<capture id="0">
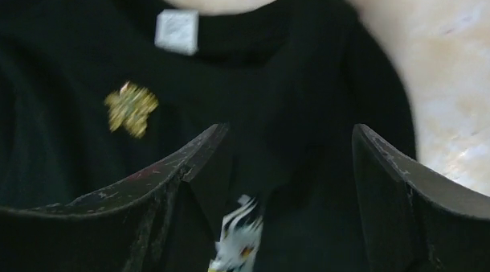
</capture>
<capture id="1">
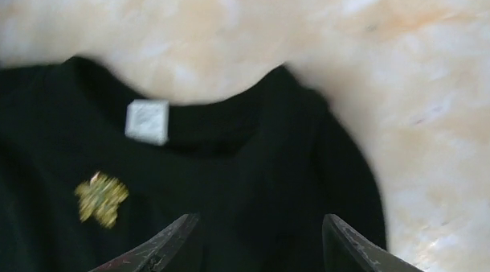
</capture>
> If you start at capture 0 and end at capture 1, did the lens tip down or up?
Up.
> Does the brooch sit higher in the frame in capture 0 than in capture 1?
Yes.
